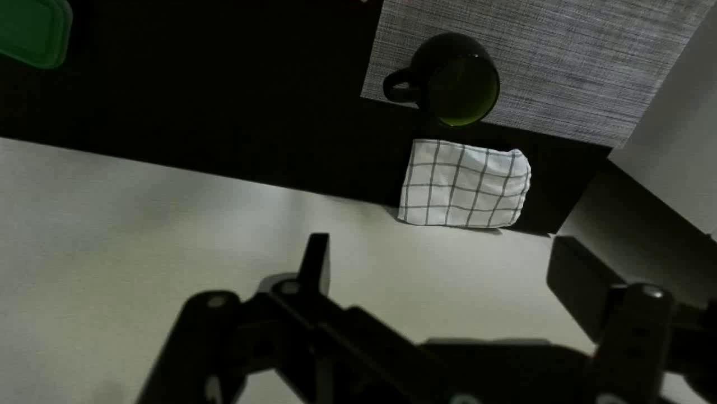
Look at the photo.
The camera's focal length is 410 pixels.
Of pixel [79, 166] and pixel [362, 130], pixel [362, 130] is lower.
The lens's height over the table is 55.5 cm.
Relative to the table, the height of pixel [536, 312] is 19.3 cm.
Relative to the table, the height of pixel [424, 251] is 9.5 cm.
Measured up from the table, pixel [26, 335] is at 29.4 cm.
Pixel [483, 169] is 2.7 cm above the table.
